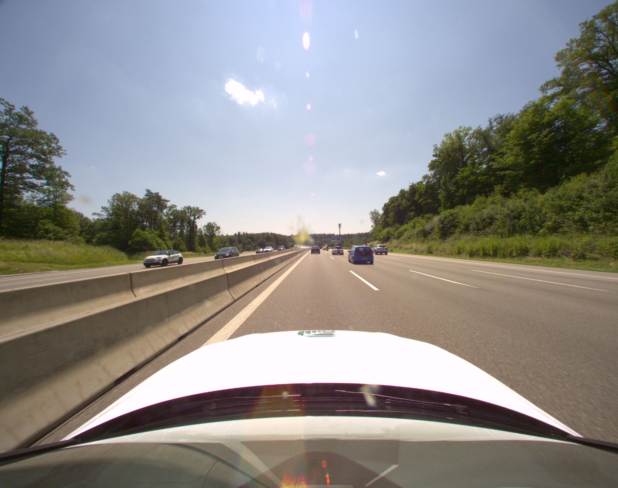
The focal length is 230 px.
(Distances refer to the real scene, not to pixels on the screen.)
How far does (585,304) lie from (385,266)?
10416mm

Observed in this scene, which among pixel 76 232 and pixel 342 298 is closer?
pixel 342 298

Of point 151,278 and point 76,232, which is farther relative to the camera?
point 76,232

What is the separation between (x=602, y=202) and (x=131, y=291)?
29.4 meters

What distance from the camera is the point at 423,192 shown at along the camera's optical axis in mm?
61602

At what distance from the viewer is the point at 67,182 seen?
119ft

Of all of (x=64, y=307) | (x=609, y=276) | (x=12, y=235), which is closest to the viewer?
(x=64, y=307)

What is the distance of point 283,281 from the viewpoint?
32.3 ft

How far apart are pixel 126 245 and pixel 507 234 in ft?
278

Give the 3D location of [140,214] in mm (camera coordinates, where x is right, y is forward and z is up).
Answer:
(-51653, 68947, 8362)

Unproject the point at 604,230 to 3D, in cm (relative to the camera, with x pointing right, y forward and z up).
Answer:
(2100, 1666, 87)

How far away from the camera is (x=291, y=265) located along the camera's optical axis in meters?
17.7

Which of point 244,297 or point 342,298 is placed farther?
point 244,297

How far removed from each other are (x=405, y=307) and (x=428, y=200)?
2531 inches

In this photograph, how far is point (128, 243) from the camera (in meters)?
65.8

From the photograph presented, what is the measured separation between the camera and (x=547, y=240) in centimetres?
1952

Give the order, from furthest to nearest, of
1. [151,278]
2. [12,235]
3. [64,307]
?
[12,235]
[151,278]
[64,307]

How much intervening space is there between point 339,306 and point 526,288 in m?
6.70

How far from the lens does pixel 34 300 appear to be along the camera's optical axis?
13.0 feet

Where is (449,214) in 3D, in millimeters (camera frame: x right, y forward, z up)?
(21912, 37176, 4543)

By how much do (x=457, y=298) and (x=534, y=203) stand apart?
28.1m

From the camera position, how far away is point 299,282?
30.9 feet

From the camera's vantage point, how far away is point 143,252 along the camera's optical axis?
62056 millimetres
